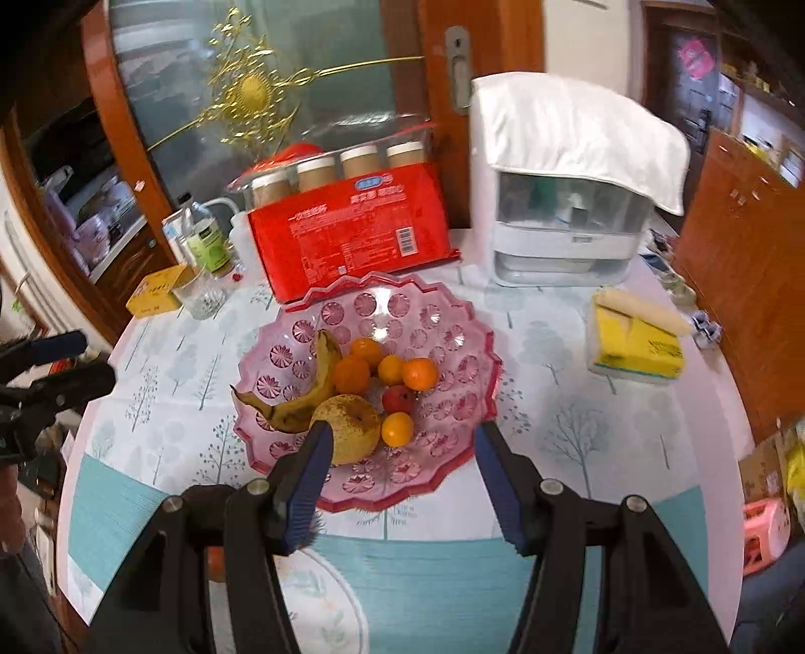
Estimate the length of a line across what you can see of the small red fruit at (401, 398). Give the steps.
True span ≈ 3.4 cm
Opposite edges: (381, 400), (415, 398)
Span in pixels = √((415 - 381)² + (400 - 398)²) = 34 px
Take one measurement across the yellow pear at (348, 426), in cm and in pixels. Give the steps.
True span ≈ 6.4 cm
Opposite edges: (331, 397), (366, 457)
Span in pixels = √((366 - 331)² + (457 - 397)²) = 69 px
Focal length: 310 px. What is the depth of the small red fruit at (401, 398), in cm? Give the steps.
Distance from the camera = focal length · true span / span in pixels = 310 · 3.4 / 34 = 31.0 cm
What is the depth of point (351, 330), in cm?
38.3
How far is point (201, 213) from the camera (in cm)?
45.8
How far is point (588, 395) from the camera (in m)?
0.31
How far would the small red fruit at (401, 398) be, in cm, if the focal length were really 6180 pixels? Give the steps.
Distance from the camera = focal length · true span / span in pixels = 6180 · 3.4 / 34 = 618.0 cm
